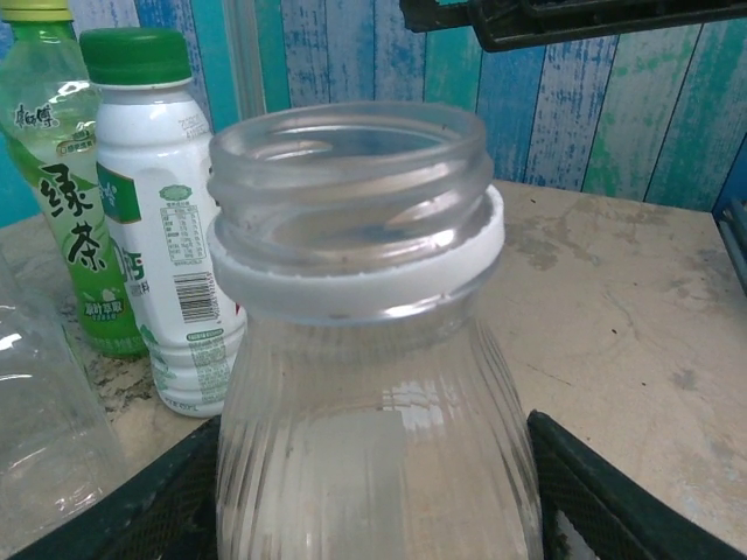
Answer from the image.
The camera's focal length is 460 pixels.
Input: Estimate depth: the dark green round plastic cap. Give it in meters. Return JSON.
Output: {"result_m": 0.174}
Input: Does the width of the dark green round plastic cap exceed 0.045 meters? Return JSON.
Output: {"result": false}
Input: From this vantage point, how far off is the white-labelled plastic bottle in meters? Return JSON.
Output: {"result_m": 0.187}
